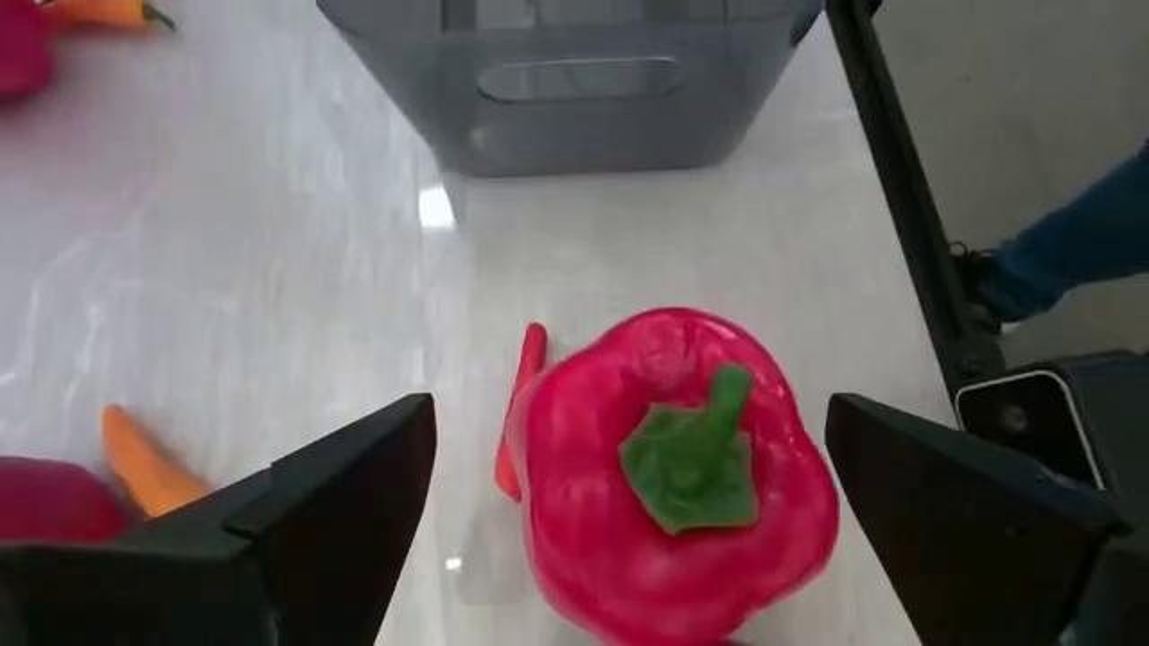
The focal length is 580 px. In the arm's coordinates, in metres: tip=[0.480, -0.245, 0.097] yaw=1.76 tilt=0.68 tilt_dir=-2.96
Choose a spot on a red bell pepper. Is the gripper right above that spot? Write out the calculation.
Red bell pepper: pixel (679, 471)
Where the gripper would land: (630, 435)
Offset right in the picture ≈ 0.009 m
Offset up in the picture ≈ -0.007 m
Picture right, in the arm's axes = (cos(yaw), sin(yaw)) = (cos(1.76), sin(1.76)) = (-0.188, 0.982)
Picture up, in the arm's axes = (-sin(yaw), cos(yaw)) = (-0.982, -0.188)
Move = offset right · picture right + offset up · picture up = 0.009 · (-0.188, 0.982) + (-0.007) · (-0.982, -0.188) = (0.005, 0.010) m
New position = tip + move = (0.480, -0.245) + (0.005, 0.010) = (0.485, -0.235) m
Length of the move = √(0.005² + 0.010²) = 0.011 m
Lined up (within 0.02 m)? 0.011 < 0.02, so yes
